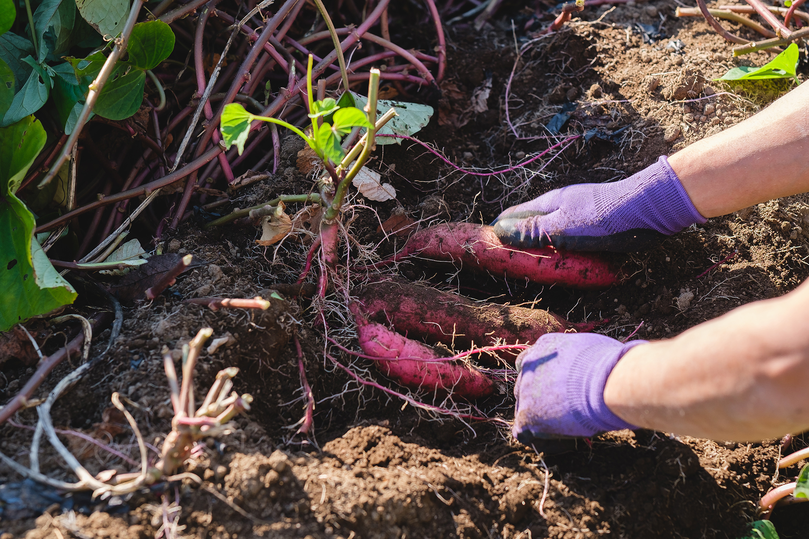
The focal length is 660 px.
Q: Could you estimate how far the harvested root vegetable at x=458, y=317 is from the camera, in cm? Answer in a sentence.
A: The harvested root vegetable at x=458, y=317 has a depth from the camera of 60.0cm.
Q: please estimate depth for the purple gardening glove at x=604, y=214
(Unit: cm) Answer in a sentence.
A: The camera is separated from the purple gardening glove at x=604, y=214 by 60.7cm.
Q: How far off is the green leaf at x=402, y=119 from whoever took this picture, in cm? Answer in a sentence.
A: From the viewpoint of this photo, the green leaf at x=402, y=119 is 68.9cm away.
